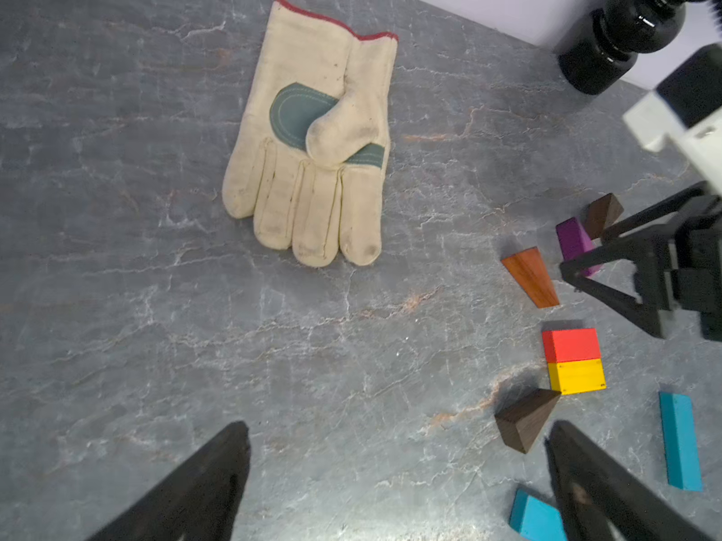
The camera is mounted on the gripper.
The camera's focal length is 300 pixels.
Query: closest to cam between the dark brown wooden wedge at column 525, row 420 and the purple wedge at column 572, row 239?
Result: the dark brown wooden wedge
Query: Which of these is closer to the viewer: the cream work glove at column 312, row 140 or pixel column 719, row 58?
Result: pixel column 719, row 58
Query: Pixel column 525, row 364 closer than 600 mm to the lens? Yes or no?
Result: yes
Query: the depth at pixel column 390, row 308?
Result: 280 mm
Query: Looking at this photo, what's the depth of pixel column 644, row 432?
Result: 306 mm
